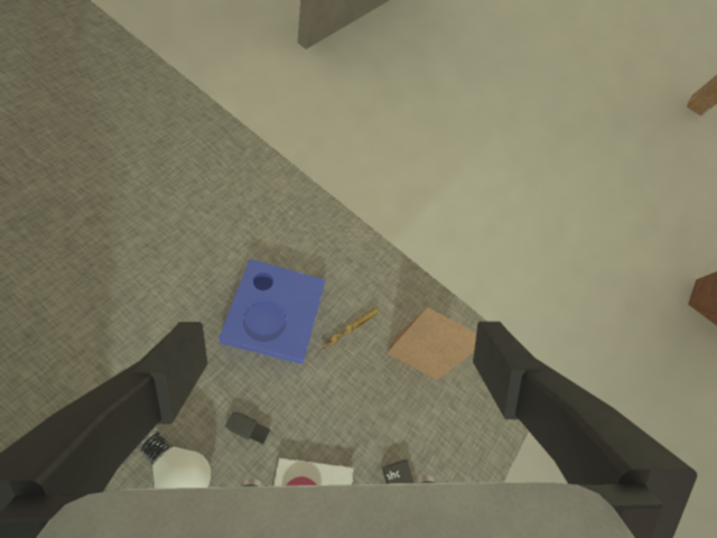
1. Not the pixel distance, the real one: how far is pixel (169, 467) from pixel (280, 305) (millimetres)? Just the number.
143
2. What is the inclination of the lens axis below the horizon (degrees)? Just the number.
62
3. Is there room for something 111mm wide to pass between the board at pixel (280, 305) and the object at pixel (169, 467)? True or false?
false
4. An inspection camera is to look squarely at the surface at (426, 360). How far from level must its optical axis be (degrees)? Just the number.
12
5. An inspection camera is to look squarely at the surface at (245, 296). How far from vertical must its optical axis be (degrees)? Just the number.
0
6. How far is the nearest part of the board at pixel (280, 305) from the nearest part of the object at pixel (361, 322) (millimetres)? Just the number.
12
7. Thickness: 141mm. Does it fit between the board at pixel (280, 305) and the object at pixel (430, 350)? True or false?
false
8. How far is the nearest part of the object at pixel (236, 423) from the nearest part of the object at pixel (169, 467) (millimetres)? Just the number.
25
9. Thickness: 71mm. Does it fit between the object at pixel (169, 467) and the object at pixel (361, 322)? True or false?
true
